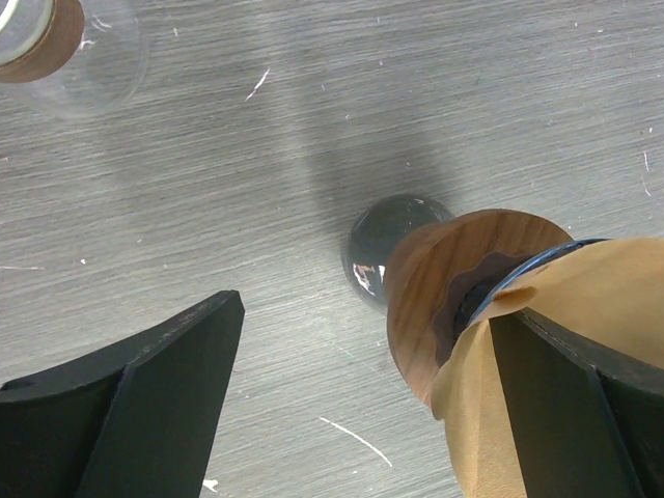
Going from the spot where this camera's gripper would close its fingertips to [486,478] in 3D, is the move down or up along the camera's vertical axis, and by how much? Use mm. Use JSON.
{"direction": "down", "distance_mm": 62}

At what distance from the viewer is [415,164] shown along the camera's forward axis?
1.049ft

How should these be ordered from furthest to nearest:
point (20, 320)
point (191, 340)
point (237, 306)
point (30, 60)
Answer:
point (20, 320) > point (30, 60) > point (237, 306) > point (191, 340)

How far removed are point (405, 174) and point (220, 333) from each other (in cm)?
22.0

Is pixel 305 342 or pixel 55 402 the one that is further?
pixel 305 342

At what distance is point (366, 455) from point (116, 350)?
313 millimetres

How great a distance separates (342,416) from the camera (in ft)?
1.157

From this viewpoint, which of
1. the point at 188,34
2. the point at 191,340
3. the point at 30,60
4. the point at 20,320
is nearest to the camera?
the point at 191,340

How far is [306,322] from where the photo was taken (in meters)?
0.332

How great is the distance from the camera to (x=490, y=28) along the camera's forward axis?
12.10 inches

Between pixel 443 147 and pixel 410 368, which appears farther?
pixel 443 147

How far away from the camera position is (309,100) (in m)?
0.300

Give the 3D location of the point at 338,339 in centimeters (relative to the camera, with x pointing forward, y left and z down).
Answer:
(33.9, -0.6, 6.8)

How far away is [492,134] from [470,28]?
7.5cm

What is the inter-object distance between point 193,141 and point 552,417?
265mm

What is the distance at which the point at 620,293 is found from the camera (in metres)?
0.137

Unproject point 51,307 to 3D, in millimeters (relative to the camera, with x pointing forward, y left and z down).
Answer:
(304, 181, 38)

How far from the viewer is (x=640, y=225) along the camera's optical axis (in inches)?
14.14

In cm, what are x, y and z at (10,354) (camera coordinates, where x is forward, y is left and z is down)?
(30.6, 20.7, 6.8)

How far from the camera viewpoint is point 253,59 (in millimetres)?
290

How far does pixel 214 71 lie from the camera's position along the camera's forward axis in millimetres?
289

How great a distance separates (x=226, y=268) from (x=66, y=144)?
4.76 inches

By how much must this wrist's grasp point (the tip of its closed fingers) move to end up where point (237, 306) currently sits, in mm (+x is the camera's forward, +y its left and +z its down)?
(3, 42, 0)

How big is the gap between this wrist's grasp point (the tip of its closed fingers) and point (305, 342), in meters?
0.196

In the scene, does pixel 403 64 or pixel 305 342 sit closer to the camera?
pixel 403 64

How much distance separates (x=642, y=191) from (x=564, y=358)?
0.347m

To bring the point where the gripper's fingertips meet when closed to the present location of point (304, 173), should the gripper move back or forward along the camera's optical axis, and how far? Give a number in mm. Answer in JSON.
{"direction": "forward", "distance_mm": 161}
